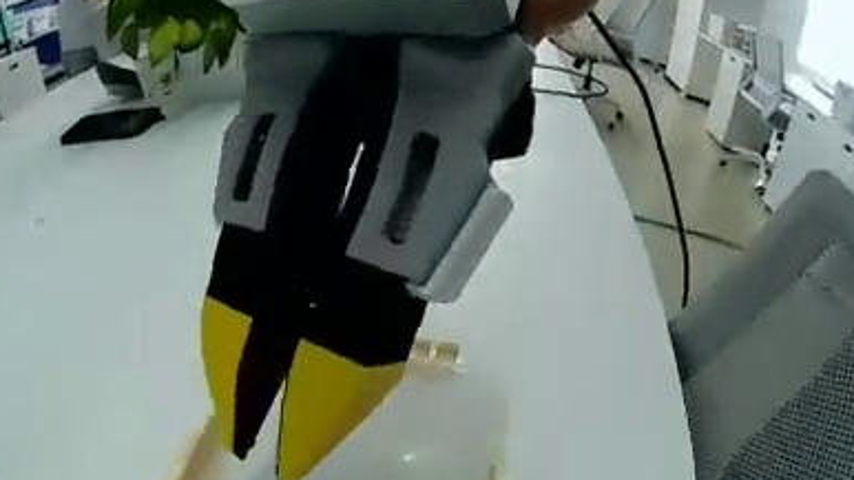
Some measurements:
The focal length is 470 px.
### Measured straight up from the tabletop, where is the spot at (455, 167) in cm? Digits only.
17.4

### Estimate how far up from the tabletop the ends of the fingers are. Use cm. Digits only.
10.0

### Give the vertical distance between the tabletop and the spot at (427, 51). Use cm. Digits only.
19.8

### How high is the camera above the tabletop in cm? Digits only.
22.4

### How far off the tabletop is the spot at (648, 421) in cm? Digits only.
0.0

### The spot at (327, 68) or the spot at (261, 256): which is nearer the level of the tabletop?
spot at (261, 256)

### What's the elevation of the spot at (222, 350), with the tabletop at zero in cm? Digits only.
12.0

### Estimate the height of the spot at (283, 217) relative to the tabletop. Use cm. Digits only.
15.1

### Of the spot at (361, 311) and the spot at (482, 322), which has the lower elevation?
spot at (482, 322)

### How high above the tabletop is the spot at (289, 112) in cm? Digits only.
17.8

